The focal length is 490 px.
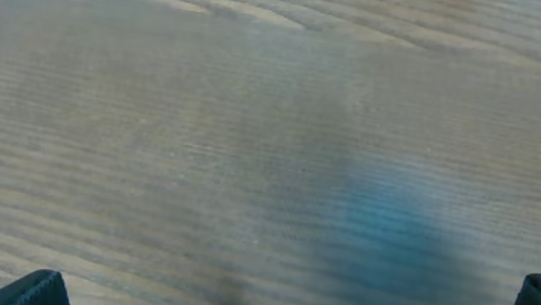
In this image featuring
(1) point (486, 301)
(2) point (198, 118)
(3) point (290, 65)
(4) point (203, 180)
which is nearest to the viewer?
(1) point (486, 301)

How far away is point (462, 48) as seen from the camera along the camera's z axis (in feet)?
0.986

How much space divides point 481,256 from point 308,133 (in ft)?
0.338

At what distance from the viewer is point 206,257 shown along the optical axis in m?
0.217

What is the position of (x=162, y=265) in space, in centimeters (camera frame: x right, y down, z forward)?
(-4.7, 4.9, 21.5)

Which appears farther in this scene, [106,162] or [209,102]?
[209,102]

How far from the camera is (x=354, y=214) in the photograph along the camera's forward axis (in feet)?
0.762

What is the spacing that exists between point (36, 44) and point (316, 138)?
0.173 m

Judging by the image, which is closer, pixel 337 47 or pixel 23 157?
pixel 23 157

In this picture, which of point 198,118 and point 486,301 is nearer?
point 486,301

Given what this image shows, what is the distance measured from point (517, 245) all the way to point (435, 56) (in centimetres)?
12.6

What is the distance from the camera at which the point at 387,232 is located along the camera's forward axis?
22.8 centimetres

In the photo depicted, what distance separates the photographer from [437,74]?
0.287m

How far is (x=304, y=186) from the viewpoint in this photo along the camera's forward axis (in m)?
0.240

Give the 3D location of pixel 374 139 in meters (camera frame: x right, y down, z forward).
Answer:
(0.056, -0.007, 0.258)

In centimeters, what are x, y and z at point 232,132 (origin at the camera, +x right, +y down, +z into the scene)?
(-2.0, -1.1, 25.6)

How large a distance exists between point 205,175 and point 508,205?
15.1 centimetres

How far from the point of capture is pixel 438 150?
0.255m

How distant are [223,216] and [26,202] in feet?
0.299

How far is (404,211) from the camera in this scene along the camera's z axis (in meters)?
0.235

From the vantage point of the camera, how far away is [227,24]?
0.302 m

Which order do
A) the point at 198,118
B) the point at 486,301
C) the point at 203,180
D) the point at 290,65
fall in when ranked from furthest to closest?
the point at 290,65, the point at 198,118, the point at 203,180, the point at 486,301

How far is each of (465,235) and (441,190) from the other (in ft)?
0.082
